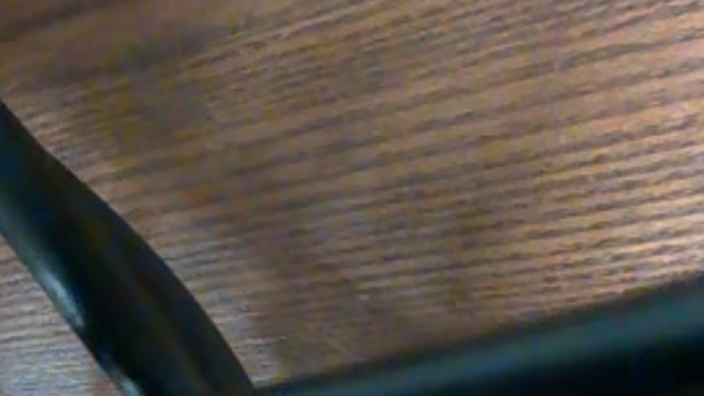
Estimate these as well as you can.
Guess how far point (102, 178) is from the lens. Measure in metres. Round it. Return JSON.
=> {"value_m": 0.13}
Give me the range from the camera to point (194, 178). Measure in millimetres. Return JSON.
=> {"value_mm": 122}
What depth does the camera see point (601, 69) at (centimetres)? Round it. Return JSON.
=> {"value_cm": 10}
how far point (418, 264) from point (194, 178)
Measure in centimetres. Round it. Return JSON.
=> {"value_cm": 4}
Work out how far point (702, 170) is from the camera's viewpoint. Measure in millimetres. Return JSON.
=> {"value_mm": 99}
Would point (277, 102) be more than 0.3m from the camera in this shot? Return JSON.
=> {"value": false}
